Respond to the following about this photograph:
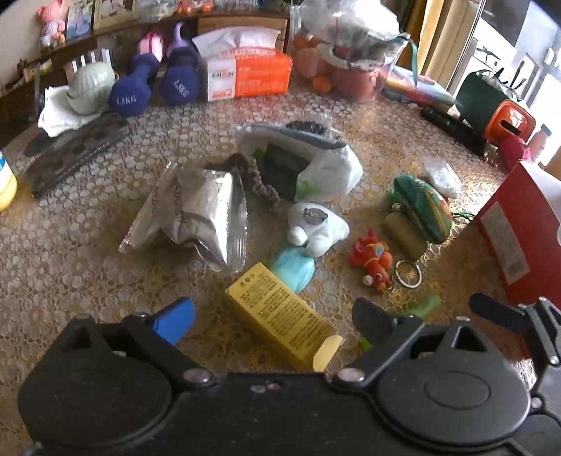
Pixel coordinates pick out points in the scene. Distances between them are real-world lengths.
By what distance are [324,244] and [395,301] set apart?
0.082 meters

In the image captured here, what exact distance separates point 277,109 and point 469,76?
0.498m

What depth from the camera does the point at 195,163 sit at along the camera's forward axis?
264 mm

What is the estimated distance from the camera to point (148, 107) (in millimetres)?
327

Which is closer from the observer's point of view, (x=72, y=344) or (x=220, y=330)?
(x=72, y=344)

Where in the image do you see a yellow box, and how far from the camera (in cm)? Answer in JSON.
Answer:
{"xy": [280, 314], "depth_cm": 15.4}

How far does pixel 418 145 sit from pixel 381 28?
200 mm

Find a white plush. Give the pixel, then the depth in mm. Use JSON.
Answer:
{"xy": [315, 226], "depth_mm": 199}

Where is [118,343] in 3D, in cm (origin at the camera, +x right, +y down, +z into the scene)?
(-5.7, 3.8, 7.7)

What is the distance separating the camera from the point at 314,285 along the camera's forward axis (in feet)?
0.661

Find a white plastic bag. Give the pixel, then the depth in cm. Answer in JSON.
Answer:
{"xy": [315, 164], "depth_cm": 20.5}

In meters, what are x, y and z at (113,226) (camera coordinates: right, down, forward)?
(-0.150, -0.013, 0.209)

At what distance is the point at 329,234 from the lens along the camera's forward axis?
199 millimetres

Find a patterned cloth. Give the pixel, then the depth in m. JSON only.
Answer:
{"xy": [70, 253], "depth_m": 0.186}

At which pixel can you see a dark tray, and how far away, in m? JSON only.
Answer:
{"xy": [75, 150], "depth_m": 0.229}

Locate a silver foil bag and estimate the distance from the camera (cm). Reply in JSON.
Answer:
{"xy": [196, 214], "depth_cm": 17.6}

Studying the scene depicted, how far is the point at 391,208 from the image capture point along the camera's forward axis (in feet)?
0.841

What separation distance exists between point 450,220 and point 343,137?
184mm

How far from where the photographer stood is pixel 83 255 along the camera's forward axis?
187 mm

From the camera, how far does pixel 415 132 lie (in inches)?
15.08

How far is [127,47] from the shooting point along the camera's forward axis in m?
1.150

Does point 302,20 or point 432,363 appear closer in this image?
point 432,363

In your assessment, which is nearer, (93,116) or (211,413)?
(211,413)
